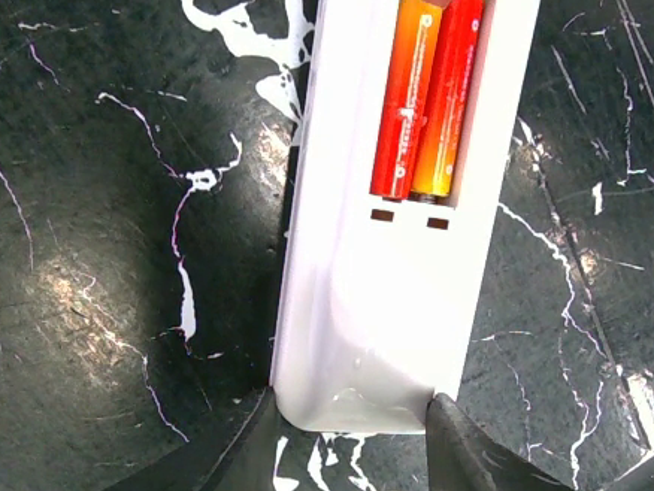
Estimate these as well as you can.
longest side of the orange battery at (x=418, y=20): 41 mm
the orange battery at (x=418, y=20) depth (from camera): 123 mm
